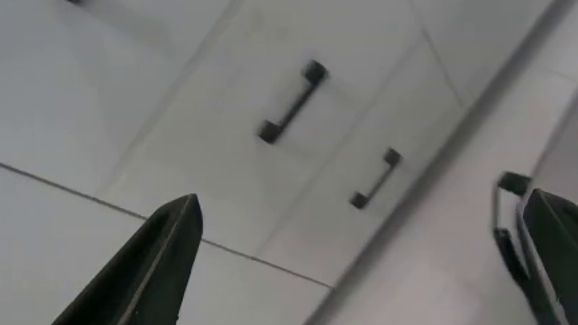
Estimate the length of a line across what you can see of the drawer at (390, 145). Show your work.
True size ≈ 35.4 cm
Edge pixels: (296, 272), (444, 75)
Size in the image = √((444 − 296)² + (272 − 75)²) = 246 px
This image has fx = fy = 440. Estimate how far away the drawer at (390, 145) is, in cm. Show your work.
Depth = focal length × true size / size in the image = 440 × 35.4 / 246 = 63.3 cm
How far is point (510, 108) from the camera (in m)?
0.802
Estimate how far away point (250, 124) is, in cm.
46.1
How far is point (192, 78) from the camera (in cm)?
39.9
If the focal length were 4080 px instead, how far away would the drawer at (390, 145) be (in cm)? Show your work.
Depth = focal length × true size / size in the image = 4080 × 35.4 / 246 = 587.1 cm
